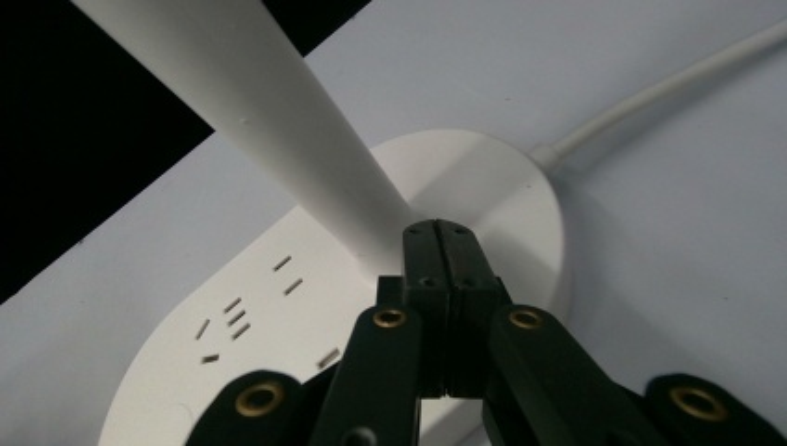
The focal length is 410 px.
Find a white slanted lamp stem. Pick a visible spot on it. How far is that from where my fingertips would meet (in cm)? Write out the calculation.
Where the fingertips would meet: pixel (424, 246), depth ≈ 11.2 cm
White slanted lamp stem: pixel (212, 45), depth ≈ 6.3 cm
Forward = object depth - fingertip depth = 6.3 - 11.2 = -4.9 cm
Right of the fingertips ≈ -3.7 cm
Down from the fingertips ≈ -3.4 cm
Straight-line distance = sqrt(forward^2 + right^2 + down^2) = sqrt((-4.9)^2 + (-3.7)^2 + (-3.4)^2) = 7.0 cm
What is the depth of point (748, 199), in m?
0.12
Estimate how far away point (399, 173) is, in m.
0.15
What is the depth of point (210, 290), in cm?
16.0
